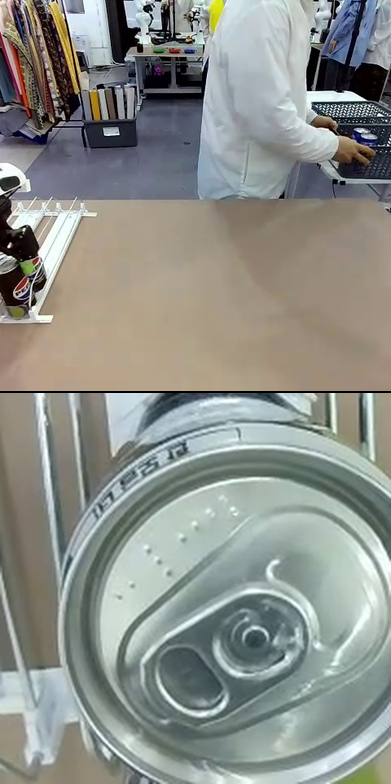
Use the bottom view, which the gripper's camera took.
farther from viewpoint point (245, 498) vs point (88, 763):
point (88, 763)
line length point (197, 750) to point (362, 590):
1.3 inches
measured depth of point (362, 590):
3.9 inches
